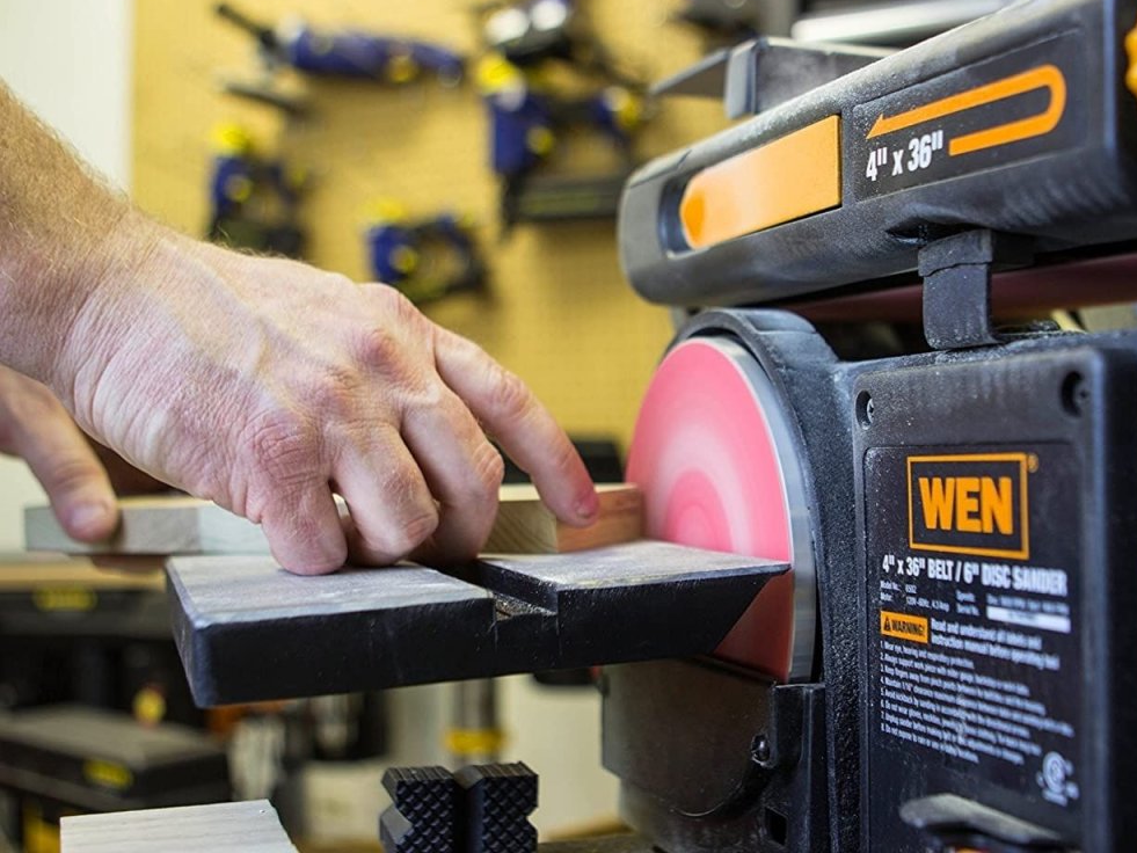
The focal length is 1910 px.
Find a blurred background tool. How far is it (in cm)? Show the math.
Pixel: (345, 51)
Endpoints: (217, 12), (461, 71)
Size in the image = sqrt((461 - 217)^2 + (71 - 12)^2) = 251 px
True size: about 29.1 cm
Depth = focal length * true size / size in the image = 1910 * 29.1 / 251 = 221.4 cm
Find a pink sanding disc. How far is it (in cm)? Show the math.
Pixel: (730, 490)
Endpoints: (680, 345), (794, 679)
Size in the image = sqrt((794 - 680)^2 + (679 - 345)^2) = 353 px
True size: about 13.4 cm
Depth = focal length * true size / size in the image = 1910 * 13.4 / 353 = 72.5 cm
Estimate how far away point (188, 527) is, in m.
0.830
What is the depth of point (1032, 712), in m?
0.572
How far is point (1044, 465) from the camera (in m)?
0.572
